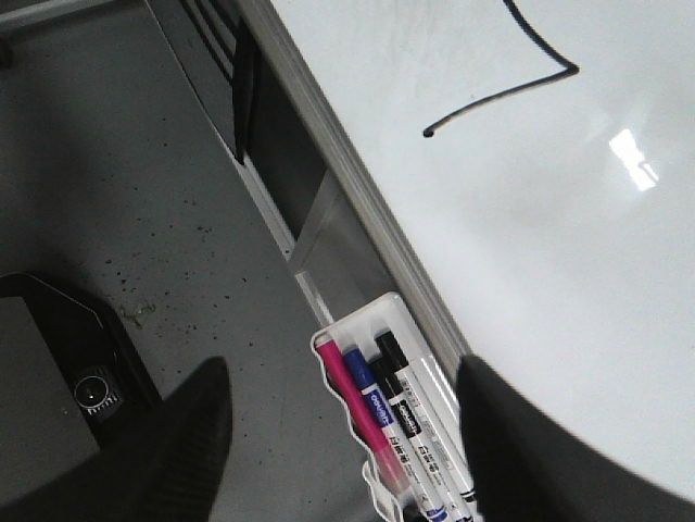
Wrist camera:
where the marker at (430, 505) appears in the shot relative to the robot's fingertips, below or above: below
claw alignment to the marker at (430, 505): right by 2 inches, down by 10 inches
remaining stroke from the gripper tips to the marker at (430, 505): 8 inches
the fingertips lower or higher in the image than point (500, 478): higher
